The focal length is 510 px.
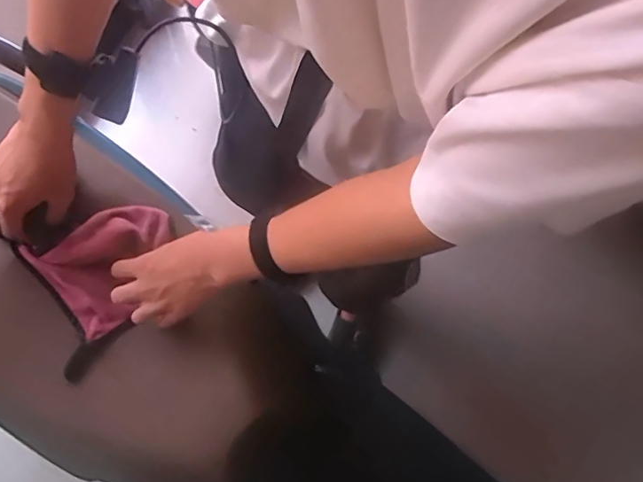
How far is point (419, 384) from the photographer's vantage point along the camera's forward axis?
1178mm

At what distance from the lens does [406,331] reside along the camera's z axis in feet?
4.18

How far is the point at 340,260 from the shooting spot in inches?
15.72

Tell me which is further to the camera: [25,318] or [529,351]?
[529,351]

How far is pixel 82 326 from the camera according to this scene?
21.89 inches

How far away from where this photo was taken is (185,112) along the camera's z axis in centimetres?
148.4

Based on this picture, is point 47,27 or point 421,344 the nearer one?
point 47,27

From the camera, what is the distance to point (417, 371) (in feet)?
3.95

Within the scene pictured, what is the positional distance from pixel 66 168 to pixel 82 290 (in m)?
0.14

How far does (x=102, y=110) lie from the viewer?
0.47 metres

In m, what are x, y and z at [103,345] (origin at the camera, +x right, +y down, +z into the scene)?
(-0.247, 0.118, 0.557)

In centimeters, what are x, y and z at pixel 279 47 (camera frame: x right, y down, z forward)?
(-3.9, -17.8, 45.4)

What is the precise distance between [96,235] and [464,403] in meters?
0.85

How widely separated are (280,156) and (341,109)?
0.14 metres

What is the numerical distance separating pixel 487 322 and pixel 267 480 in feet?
1.98

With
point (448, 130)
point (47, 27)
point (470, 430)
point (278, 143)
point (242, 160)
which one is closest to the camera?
point (448, 130)

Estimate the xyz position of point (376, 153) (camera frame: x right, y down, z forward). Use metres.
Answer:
(0.050, -0.083, 0.480)

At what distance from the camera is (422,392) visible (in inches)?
45.85

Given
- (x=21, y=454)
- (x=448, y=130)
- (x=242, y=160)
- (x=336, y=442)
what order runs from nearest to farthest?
(x=448, y=130) < (x=242, y=160) < (x=336, y=442) < (x=21, y=454)

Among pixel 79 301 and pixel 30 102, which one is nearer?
pixel 30 102

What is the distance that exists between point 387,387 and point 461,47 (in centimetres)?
103.2

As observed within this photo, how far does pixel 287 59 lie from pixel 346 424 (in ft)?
3.08

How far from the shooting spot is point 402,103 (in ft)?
1.25
